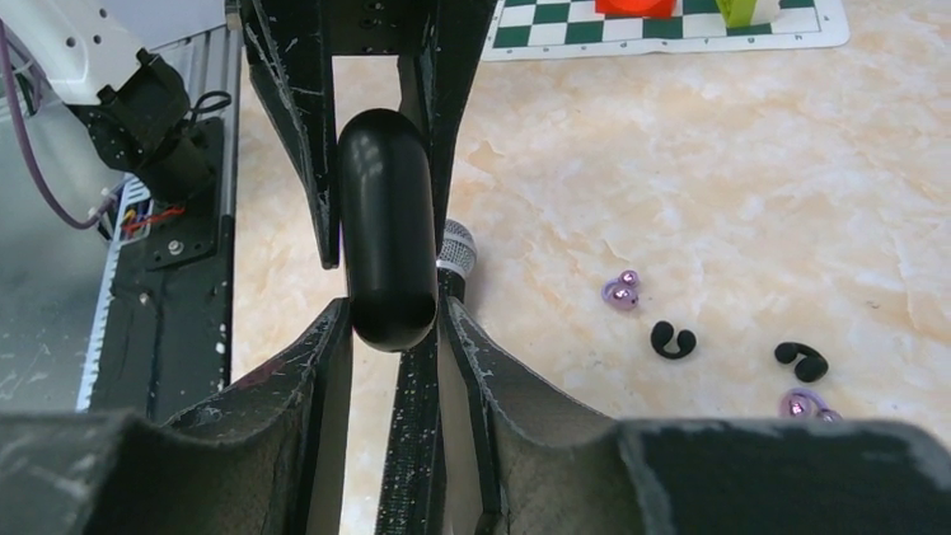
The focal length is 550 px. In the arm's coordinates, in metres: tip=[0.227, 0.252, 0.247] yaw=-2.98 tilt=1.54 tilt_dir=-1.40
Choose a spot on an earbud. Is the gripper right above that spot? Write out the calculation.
Earbud: pixel (810, 369)
Spot straight below the gripper: (397, 309)
Offset right in the image: about 0.199 m
Offset up in the image: about 0.061 m (measured parallel to the ground, though from here the point appears below the landing spot)
Image right, in the arm's axes = (cos(yaw), sin(yaw)) = (cos(-2.98), sin(-2.98)) = (-0.987, -0.161)
Image up, in the arm's axes = (-sin(yaw), cos(yaw)) = (0.161, -0.987)
Move = offset right * image right + offset up * image up = 0.199 * (-0.987, -0.161) + 0.061 * (0.161, -0.987) = (-0.187, -0.092) m
New position = tip + move = (0.227, 0.252) + (-0.187, -0.092) = (0.040, 0.160) m
Distance to move = sqrt((-0.187)^2 + (-0.092)^2) = 0.208 m
Lined up (within 0.02 m)? 0.208 >= 0.02, so no
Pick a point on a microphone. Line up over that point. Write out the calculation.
Microphone: pixel (458, 243)
Spot straight below the gripper: (397, 309)
Offset right in the image: about -0.001 m
Offset up in the image: about 0.163 m
Image right, in the arm's axes = (cos(yaw), sin(yaw)) = (cos(-2.98), sin(-2.98)) = (-0.987, -0.161)
Image up, in the arm's axes = (-sin(yaw), cos(yaw)) = (0.161, -0.987)
Move = offset right * image right + offset up * image up = -0.001 * (-0.987, -0.161) + 0.163 * (0.161, -0.987) = (0.027, -0.161) m
New position = tip + move = (0.227, 0.252) + (0.027, -0.161) = (0.254, 0.091) m
Distance to move = sqrt(0.027^2 + (-0.161)^2) = 0.163 m
Lined up to begin with (within 0.02 m)? 0.163 >= 0.02, so no
